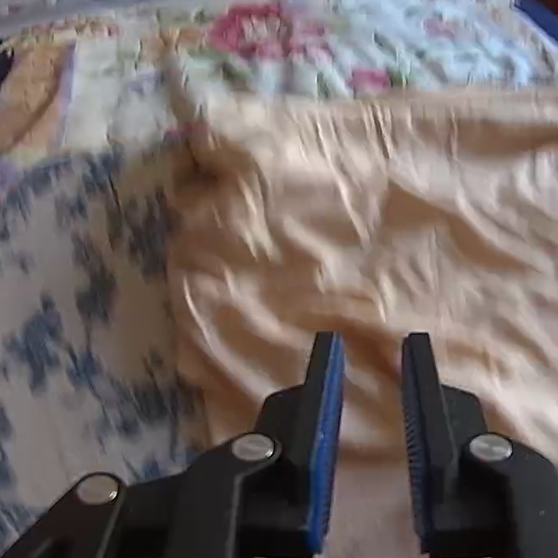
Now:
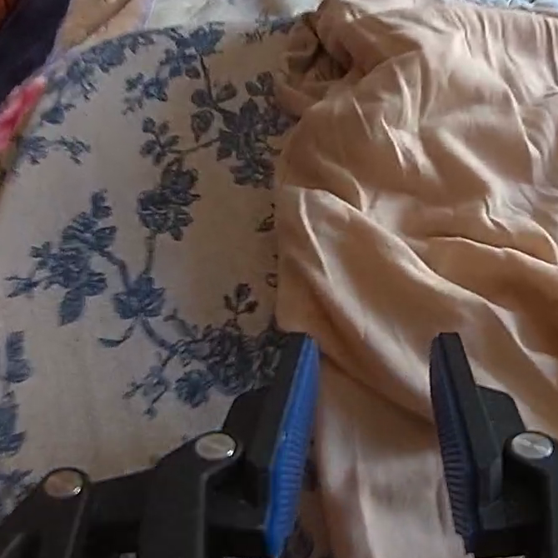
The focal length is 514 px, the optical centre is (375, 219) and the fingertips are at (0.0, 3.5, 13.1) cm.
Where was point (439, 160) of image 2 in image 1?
[282, 244]
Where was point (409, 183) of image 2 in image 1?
[260, 265]
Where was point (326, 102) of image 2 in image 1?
[195, 214]
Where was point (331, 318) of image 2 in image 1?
[215, 371]
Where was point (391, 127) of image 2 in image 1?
[244, 226]
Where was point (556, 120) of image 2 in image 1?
[380, 195]
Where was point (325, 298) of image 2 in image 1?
[208, 357]
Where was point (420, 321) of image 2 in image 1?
[279, 365]
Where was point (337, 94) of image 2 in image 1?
[203, 206]
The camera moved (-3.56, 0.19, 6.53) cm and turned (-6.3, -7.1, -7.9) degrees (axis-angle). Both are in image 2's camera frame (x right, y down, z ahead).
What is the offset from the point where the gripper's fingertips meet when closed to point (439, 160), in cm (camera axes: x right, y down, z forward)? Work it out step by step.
Same point in image 1: (282, 244)
Lens distortion: small
Corrected for the turn = (282, 244) rotated by (6.3, 7.1, 7.9) degrees = (348, 179)
Disparity in x = 348 - 439 = -91 px
Pixels from centre = 348 - 375 = -27 px
Depth = (focal length * move right - pixels from centre * move ahead) / disparity = (514 * (-3.56) - (-27) * 6.53) / (-91) = (-1829.84 - (-176.31)) / (-91) = -1653.53 / (-91) = 18.2 cm
Right of the camera = (x - centre x) * depth / focal length = (439 - 375) * 18.2 / 514 = 2.3 cm
Down from the camera = (y - centre y) * depth / focal length = (160 - 219) * 18.2 / 514 = -2.1 cm
Offset = (right, down, depth) - fingertips = (2.3, -2.1, 18.2) - (0.0, 3.5, 13.1) = (2.3, -5.6, 5.1) cm
Would closing now pinch that exact spot? no
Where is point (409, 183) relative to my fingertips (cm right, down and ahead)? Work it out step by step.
Same point in image 1: (260, 265)
Lens distortion: small
Corrected for the turn = (260, 265) rotated by (6.3, 7.1, 7.9) degrees = (324, 197)
Disparity in x = 324 - 409 = -85 px
Pixels from centre = 324 - 375 = -51 px
Depth = (focal length * move right - pixels from centre * move ahead) / disparity = (514 * (-3.56) - (-51) * 6.53) / (-85) = (-1829.84 - (-333.03)) / (-85) = -1496.81 / (-85) = 17.6 cm
Right of the camera = (x - centre x) * depth / focal length = (409 - 375) * 17.6 / 514 = 1.2 cm
Down from the camera = (y - centre y) * depth / focal length = (183 - 219) * 17.6 / 514 = -1.2 cm
Offset = (right, down, depth) - fingertips = (1.2, -1.2, 17.6) - (0.0, 3.5, 13.1) = (1.2, -4.7, 4.5) cm
Would closing now pinch that exact spot? no
